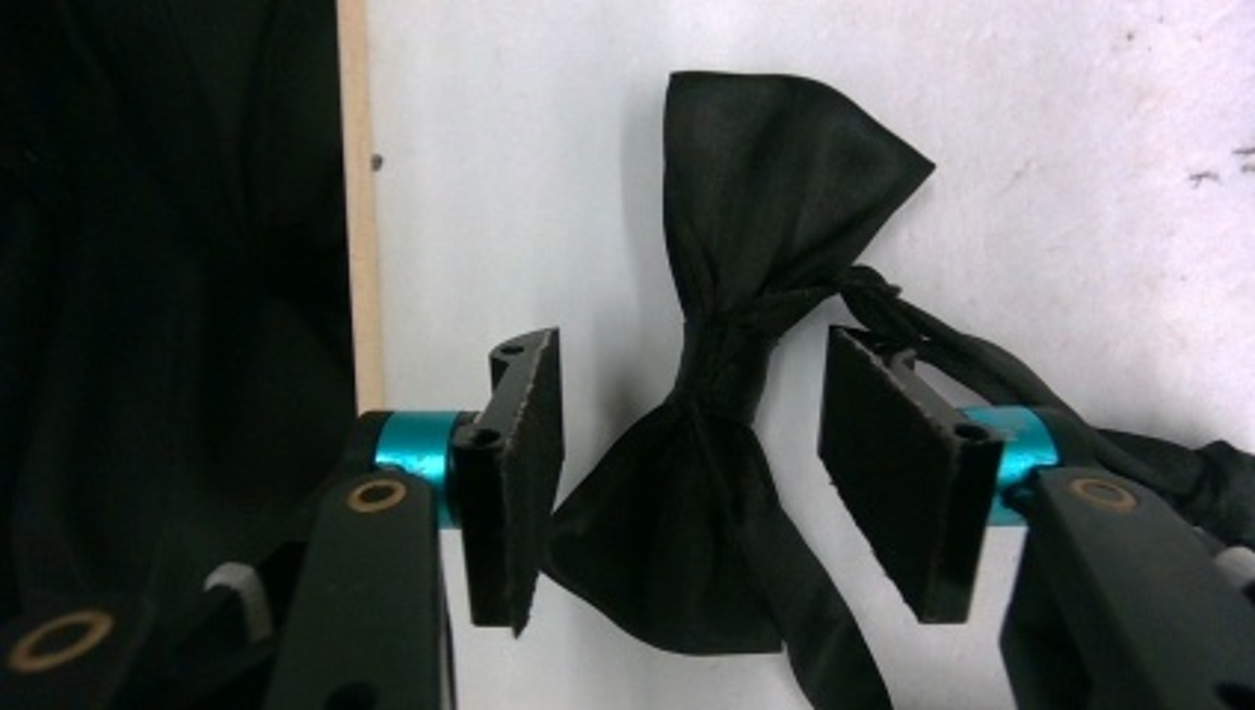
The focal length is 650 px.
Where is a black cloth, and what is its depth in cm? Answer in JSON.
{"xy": [676, 545], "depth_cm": 11.0}
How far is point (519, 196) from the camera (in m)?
0.129
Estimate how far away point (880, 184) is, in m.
0.113
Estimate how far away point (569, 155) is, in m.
0.128
